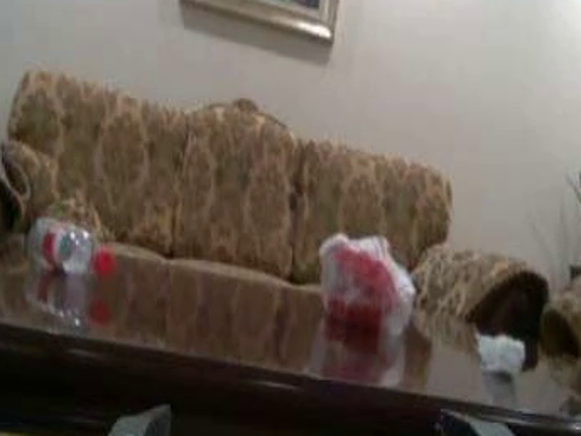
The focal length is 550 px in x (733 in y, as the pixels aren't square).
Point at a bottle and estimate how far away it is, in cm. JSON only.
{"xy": [59, 245], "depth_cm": 96.8}
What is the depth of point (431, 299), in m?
2.267
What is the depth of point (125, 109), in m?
2.456
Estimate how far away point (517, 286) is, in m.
2.050
